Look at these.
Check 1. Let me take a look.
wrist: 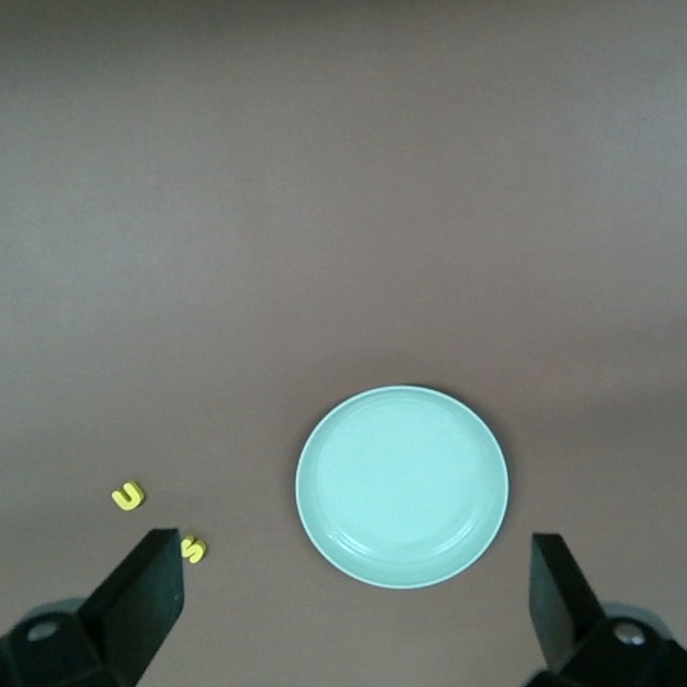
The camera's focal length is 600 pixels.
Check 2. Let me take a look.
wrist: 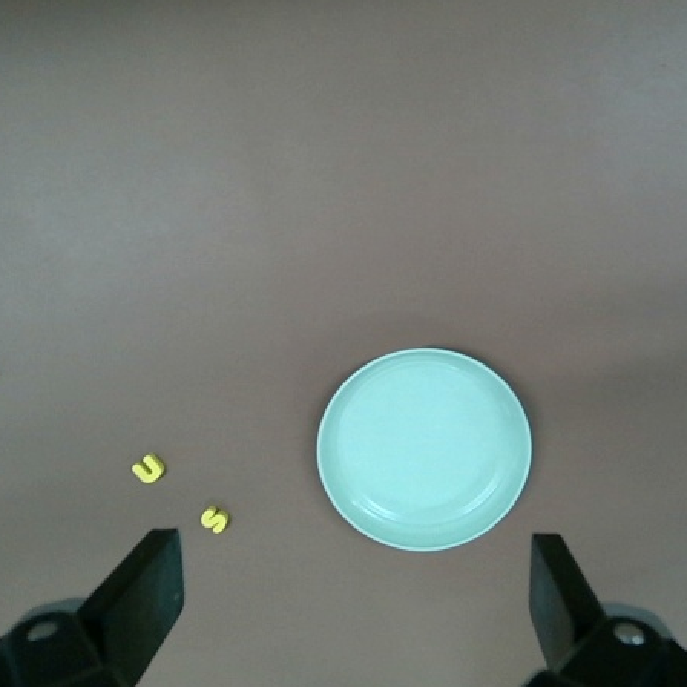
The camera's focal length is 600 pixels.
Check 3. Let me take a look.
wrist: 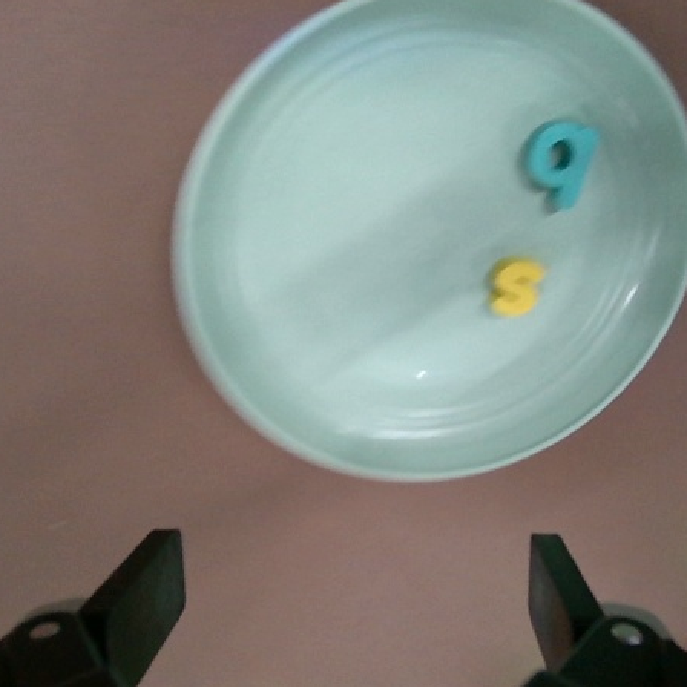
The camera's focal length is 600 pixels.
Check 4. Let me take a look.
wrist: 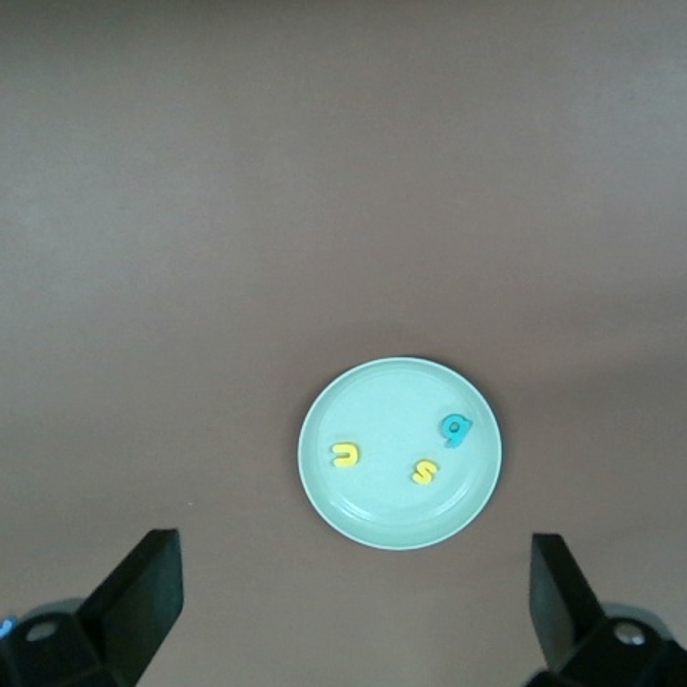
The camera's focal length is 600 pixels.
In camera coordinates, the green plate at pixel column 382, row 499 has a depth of 23.8 in.
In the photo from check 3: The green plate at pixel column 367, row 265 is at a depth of 9.4 in.
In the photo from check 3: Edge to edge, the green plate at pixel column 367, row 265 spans 7.7 in.
